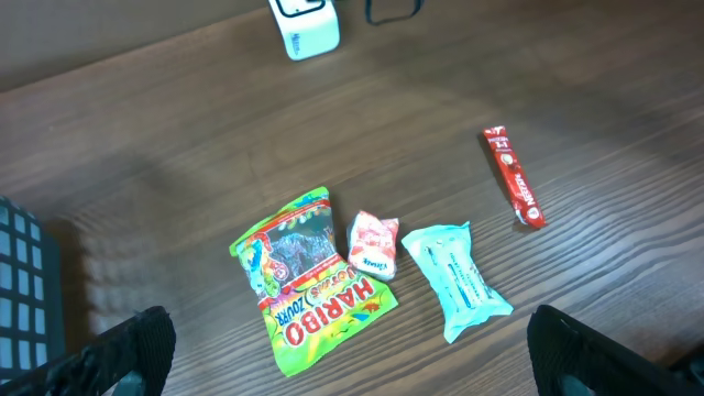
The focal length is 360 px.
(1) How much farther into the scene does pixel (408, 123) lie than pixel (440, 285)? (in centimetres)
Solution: I'd say 11.9 centimetres.
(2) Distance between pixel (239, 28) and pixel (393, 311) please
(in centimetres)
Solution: roughly 52.9 centimetres
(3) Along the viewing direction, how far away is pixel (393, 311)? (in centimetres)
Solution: 40.6 centimetres from the camera.
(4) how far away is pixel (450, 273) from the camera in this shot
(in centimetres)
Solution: It's about 39.6 centimetres away.
